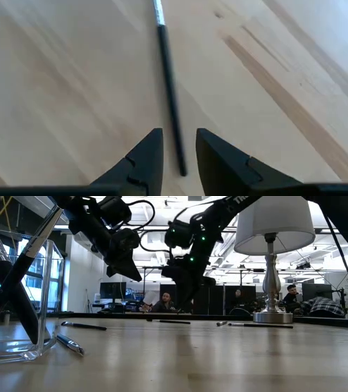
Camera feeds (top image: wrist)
Please tell me the depth of the spot at pixel (280, 82) as seen from the camera. Measure in centimeters. Digits only.
=> 16.3
Please tell me the depth of the thin black brush located at (167, 69) as seen from the camera. Measure in centimeters. Digits only.
=> 15.7
Please tell me the depth of the spot at pixel (239, 84) as seen from the camera. Measure in centimeters. Digits only.
=> 16.1
Please tell me the depth of the spot at pixel (190, 58) as seen from the camera. Measure in centimeters. Digits only.
=> 16.0
Please tell me the depth of the spot at pixel (192, 96) as seen from the camera. Measure in centimeters. Digits only.
=> 15.7
